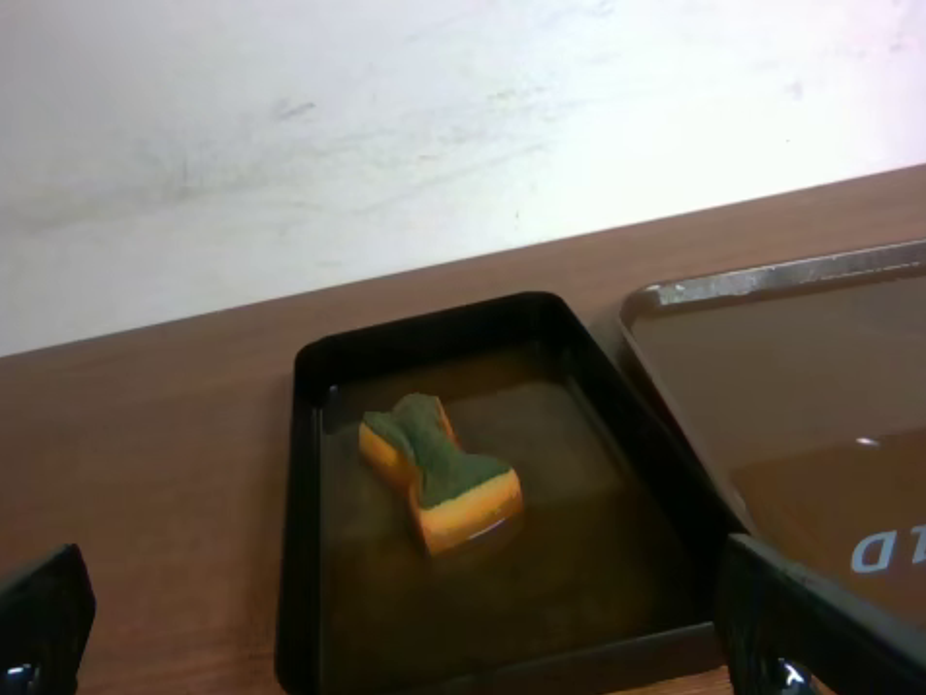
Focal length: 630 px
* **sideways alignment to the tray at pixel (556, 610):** 0.066 meters right.
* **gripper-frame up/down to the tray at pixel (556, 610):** 0.150 meters down.
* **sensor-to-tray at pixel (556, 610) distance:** 0.274 meters.
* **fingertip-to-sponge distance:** 0.227 meters.
